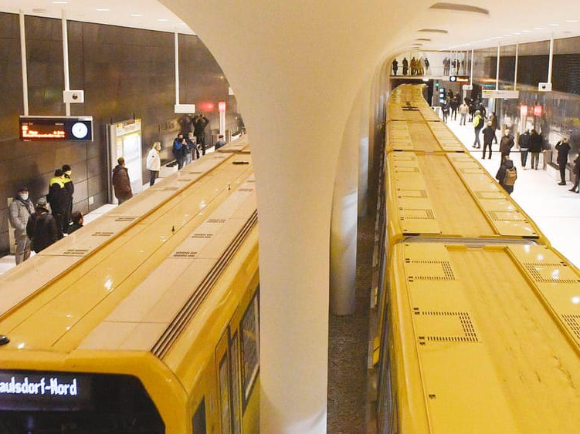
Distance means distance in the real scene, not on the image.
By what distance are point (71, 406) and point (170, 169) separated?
23742mm

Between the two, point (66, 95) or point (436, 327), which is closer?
point (436, 327)

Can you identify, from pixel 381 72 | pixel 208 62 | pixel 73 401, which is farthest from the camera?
pixel 208 62

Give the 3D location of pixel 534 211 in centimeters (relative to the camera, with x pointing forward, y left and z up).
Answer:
(2219, -613, 13)

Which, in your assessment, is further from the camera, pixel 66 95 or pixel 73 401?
pixel 66 95

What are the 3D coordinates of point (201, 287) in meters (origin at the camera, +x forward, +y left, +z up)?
(5.68, 0.56, -0.45)

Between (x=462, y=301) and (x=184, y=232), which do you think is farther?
(x=184, y=232)

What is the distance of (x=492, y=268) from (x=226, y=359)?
2096 mm

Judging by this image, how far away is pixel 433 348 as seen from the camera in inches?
180

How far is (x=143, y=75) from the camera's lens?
917 inches

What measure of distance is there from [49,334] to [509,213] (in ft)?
17.7

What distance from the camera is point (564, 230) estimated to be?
19.7m

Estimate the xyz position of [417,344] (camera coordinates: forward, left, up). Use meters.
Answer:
(4.59, -0.66, -0.67)

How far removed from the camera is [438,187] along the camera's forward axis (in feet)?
34.3

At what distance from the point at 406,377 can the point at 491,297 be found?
1713 millimetres

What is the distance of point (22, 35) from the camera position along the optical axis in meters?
11.8

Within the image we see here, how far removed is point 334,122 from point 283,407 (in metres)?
1.62

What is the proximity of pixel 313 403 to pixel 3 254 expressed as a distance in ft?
45.4

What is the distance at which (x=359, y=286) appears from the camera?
49.2 ft

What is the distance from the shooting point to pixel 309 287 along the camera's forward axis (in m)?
4.89

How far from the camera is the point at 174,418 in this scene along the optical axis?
4.28 meters

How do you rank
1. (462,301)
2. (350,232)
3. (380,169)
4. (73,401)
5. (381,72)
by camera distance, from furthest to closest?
(381,72) → (380,169) → (350,232) → (462,301) → (73,401)

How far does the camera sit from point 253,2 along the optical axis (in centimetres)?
434
